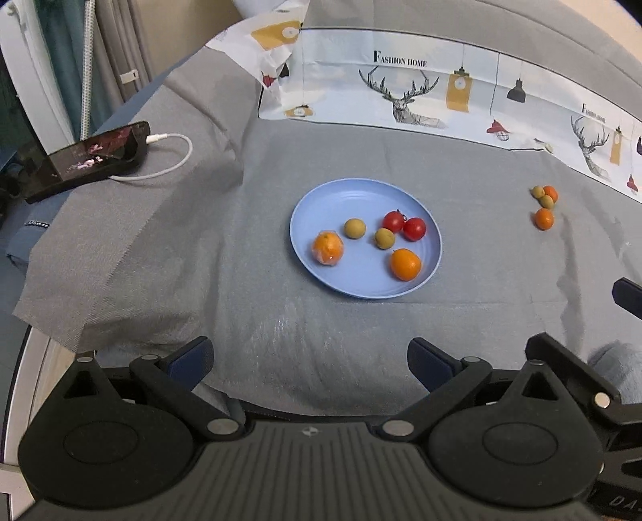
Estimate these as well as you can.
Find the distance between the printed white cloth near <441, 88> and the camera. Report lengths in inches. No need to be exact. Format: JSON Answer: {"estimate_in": 22}
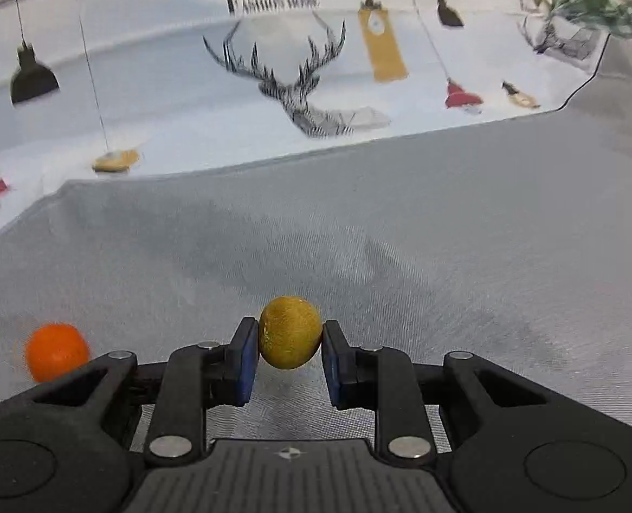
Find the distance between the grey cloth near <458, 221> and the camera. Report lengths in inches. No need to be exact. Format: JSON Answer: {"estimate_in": 11}
